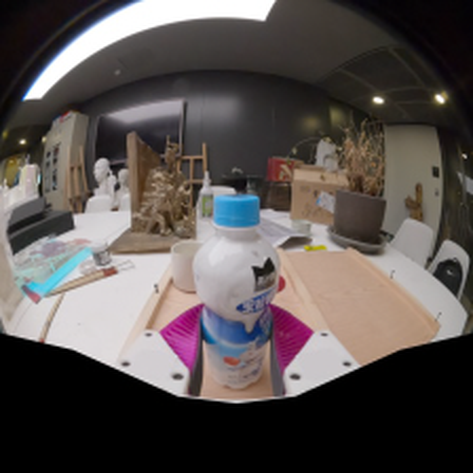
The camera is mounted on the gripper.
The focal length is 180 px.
- the bottle at (237, 271) width, estimated: 4.4 cm
- deeper object, the bottle at (237, 271) vs the potted dry plant at (357, 216): the potted dry plant
- the white cup at (186, 273) camera range: 32.9 cm
